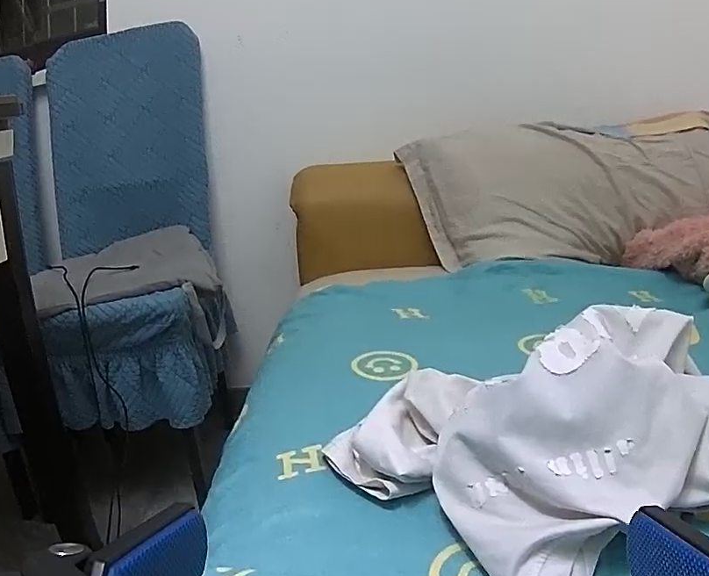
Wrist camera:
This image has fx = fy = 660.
Question: distance the spot at pixel 520,144 and the spot at pixel 79,133
(Unit: mm)
Answer: around 922 millimeters

Question: If you stretched a string from the crumpled white T-shirt at pixel 567,445 straight to the grey pillow at pixel 576,190, how long would it be? (Unit: mm)
Answer: around 829 millimeters

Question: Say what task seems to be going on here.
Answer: The gripper seems to be about to pick up or fold a piece of clothing on the bed.

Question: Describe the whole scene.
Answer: A crumpled white garment lies on a bed with a teal cover printed with yellow smiley faces and letters. A greyish pillow and something pink and fluffy are at the head of the bed. To the left, chairs with blue quilted covers stand against a white wall, with grey fabric and a black cable on one seat.

Question: Estimate how far from the lens the crumpled white T-shirt at pixel 567,445 is. (Unit: mm)
Answer: around 392 millimeters

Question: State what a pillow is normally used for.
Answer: Resting the head while sleeping

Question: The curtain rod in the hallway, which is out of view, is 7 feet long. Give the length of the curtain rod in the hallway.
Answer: The curtain rod in the hallway is 7 feet long.

